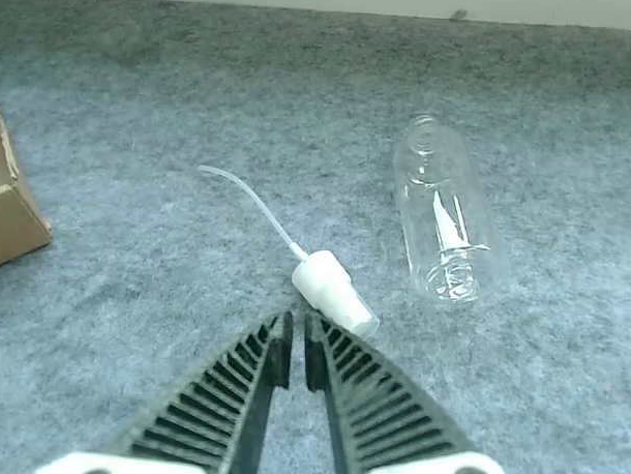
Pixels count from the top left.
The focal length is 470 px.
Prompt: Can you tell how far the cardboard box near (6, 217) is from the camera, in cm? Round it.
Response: 23 centimetres

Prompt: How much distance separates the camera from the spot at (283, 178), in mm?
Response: 275 millimetres

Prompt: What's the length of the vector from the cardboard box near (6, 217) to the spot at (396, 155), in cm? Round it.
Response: 21 centimetres

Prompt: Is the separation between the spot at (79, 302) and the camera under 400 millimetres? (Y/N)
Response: Y

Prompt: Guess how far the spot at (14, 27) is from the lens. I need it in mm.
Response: 411 millimetres

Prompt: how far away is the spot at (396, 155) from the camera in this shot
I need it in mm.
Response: 284 millimetres

